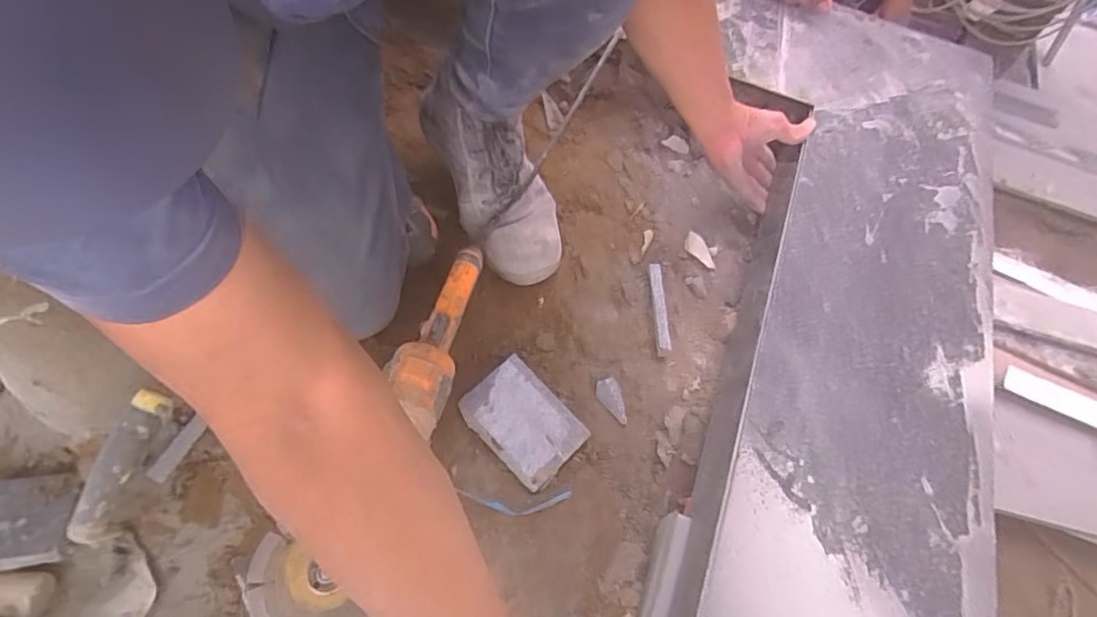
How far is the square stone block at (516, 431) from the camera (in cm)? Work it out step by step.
Edges: (482, 380), (563, 464)
Physical span ≈ 12.3 cm
Apparent span = √((563 - 482)² + (464 - 380)²) = 117 px
Focal length ≈ 580 px
Distance from the camera = focal length · physical span / apparent span = 580 · 12.3 / 117 = 61.0 cm
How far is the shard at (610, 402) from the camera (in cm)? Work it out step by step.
Edges: (610, 376), (623, 425)
Physical span ≈ 5.6 cm
Apparent span = √((623 - 610)² + (425 - 376)²) = 51 px
Distance from the camera = focal length · physical span / apparent span = 580 · 5.6 / 51 = 63.7 cm
